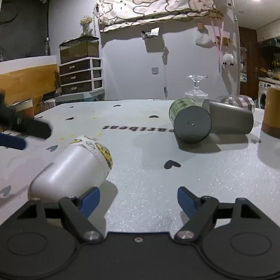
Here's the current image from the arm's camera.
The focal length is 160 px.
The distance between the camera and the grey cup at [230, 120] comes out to 279 millimetres.
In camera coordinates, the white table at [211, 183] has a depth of 181 millimetres.
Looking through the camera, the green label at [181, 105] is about 282 millimetres away.
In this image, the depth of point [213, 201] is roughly 82 millimetres.
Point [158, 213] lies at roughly 148 millimetres from the camera.
